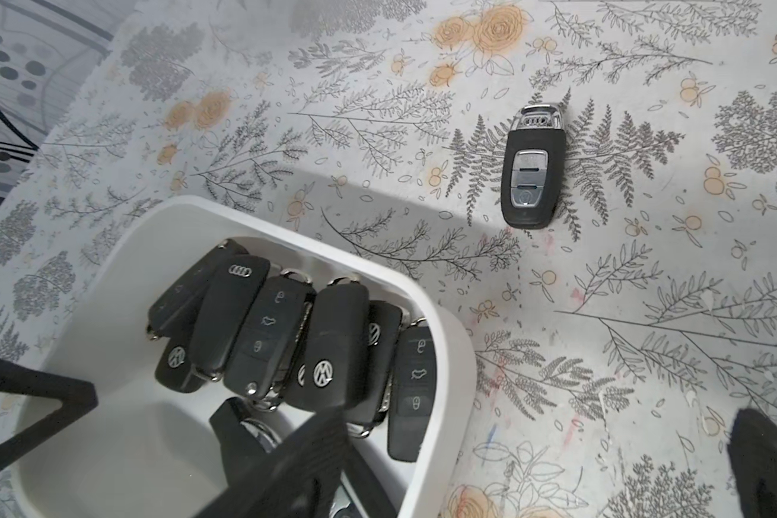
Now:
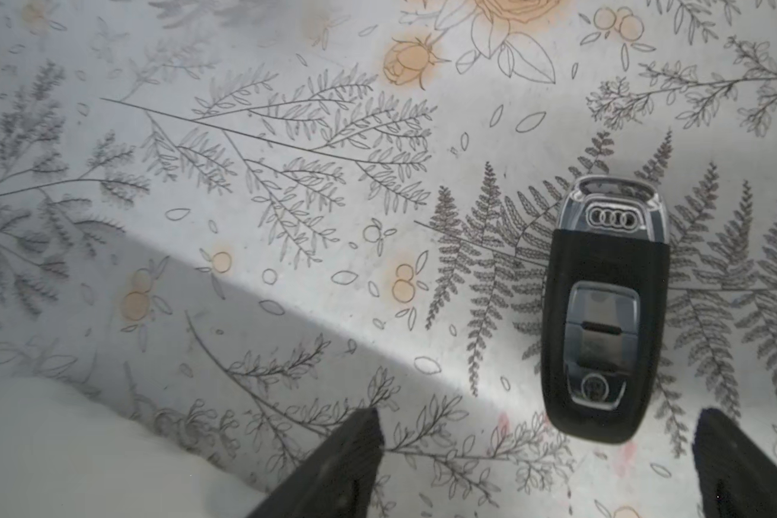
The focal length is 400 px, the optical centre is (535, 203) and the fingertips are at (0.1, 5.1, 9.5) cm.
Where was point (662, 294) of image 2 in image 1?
[559, 152]
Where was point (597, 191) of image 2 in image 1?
[529, 112]
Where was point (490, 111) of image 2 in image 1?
[481, 91]
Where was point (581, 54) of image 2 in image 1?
[526, 60]
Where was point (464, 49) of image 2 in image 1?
[469, 66]
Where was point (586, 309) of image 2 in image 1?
[522, 163]
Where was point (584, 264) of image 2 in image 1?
[521, 143]
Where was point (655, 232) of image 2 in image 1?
[556, 125]
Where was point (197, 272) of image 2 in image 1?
[328, 187]
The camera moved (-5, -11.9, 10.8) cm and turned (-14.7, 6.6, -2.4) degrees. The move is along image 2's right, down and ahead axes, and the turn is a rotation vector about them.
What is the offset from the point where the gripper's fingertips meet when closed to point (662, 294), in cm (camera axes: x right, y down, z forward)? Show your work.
In image 1: (559, 152)
Lens distortion: small
With the camera's turn undone = (559, 152) rotated by (14.7, -6.6, 2.4) degrees = (517, 42)
Disparity in y = 42 − 294 = -252 px
Pixels from centre = 42 − 203 = -161 px
Depth = (focal length × move down − pixels from centre × move ahead) / disparity = (400 × (-11.9) − (-161) × 10.8) / (-252) = (-4760 − (-1738.8)) / (-252) = -3021.2 / (-252) = 12.0 cm
Right of the camera ≈ 3.8 cm
Down from the camera ≈ 2.5 cm
From the fingertips = (right, down, depth) − fingertips = (3.8, 2.5, 12.0) − (0.1, 5.1, 9.5) = (3.7, -2.6, 2.5) cm
Between the fingers? no
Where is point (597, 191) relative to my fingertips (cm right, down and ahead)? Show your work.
In image 1: (529, 112)
Lens distortion: small
With the camera's turn undone = (529, 112) rotated by (14.7, -6.6, 2.4) degrees = (486, -8)
Disparity in y = -8 − 191 = -199 px
Pixels from centre = -8 − 203 = -211 px
Depth = (focal length × move down − pixels from centre × move ahead) / disparity = (400 × (-11.9) − (-211) × 10.8) / (-199) = (-4760 − (-2278.8)) / (-199) = -2481.2 / (-199) = 12.5 cm
Right of the camera = (x − centre x) × depth / focal length = (597 − 535) × 12.5 / 400 = 1.9 cm
Down from the camera = (y − centre y) × depth / focal length = (191 − 203) × 12.5 / 400 = -0.4 cm
From the fingertips = (right, down, depth) − fingertips = (1.9, -0.4, 12.5) − (0.1, 5.1, 9.5) = (1.8, -5.5, 3.0) cm
Between the fingers? no
